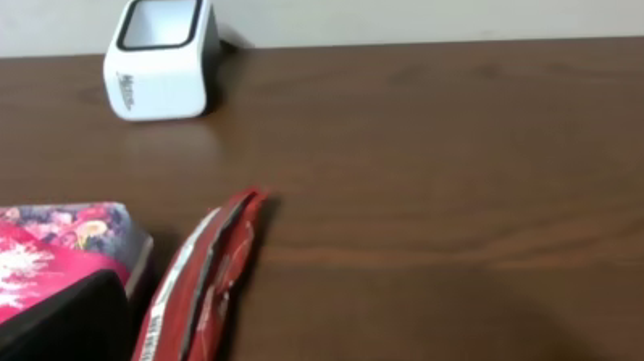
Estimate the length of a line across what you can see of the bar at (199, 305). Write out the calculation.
Real size ≈ 3.8 cm
Edge pixels: (157, 292), (228, 315)
Size in pixels = √((228 − 157)² + (315 − 292)²) = 75 px
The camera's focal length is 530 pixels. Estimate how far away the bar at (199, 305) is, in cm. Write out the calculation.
Depth = focal length × real size / size in pixels = 530 × 3.8 / 75 = 26.9 cm
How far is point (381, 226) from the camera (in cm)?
34.7
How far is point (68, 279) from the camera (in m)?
0.25
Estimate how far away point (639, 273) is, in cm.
30.0
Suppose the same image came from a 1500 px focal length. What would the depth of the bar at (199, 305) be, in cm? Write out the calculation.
Depth = focal length × real size / size in pixels = 1500 × 3.8 / 75 = 76.0 cm
